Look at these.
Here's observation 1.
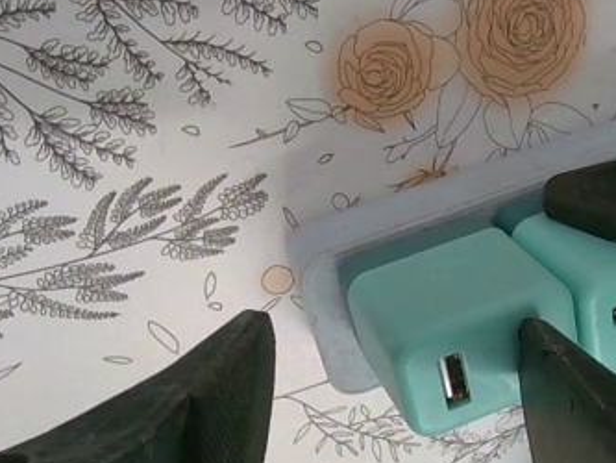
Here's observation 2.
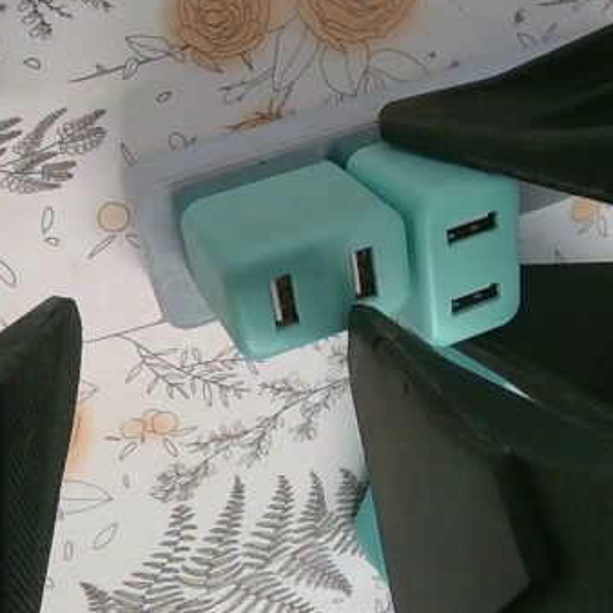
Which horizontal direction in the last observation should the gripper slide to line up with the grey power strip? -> left
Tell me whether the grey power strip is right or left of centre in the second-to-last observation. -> right
